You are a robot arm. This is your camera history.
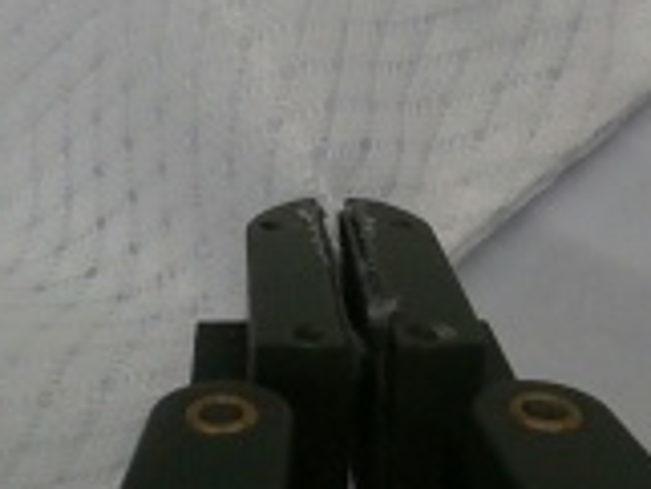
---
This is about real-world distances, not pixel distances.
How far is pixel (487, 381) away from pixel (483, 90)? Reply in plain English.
Roughly 0.06 meters in a straight line.
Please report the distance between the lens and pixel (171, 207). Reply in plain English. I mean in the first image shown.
It's 0.13 meters away.
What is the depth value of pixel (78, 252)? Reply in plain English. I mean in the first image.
Approximately 0.13 meters.
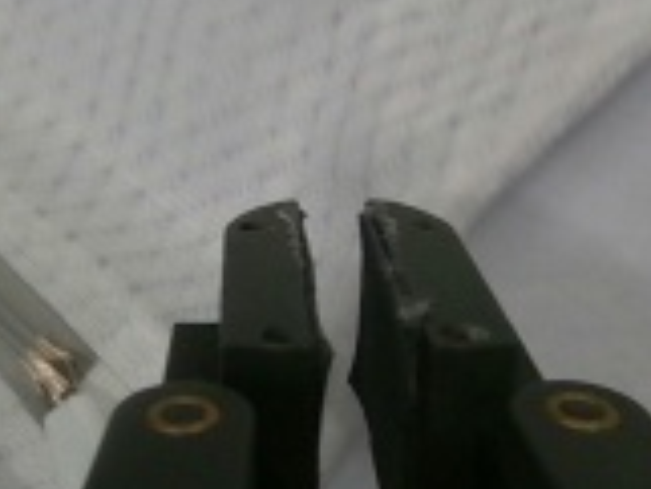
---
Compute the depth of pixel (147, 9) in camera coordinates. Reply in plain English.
Its depth is about 0.15 meters.
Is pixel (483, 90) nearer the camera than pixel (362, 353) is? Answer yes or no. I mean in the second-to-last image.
no
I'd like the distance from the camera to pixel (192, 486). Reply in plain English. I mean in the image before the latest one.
0.06 meters or so.
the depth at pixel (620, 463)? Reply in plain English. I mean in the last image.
0.06 meters.
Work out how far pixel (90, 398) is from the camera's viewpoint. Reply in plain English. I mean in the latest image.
Close to 0.11 meters.
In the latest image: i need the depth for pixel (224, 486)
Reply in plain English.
The camera is 0.06 meters from pixel (224, 486).
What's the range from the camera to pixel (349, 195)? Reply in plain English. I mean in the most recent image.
0.12 meters, roughly.
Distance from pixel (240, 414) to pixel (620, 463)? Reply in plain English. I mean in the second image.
Roughly 0.03 meters in a straight line.
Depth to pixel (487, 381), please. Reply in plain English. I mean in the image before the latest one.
Pixel (487, 381) sits about 0.08 meters away.
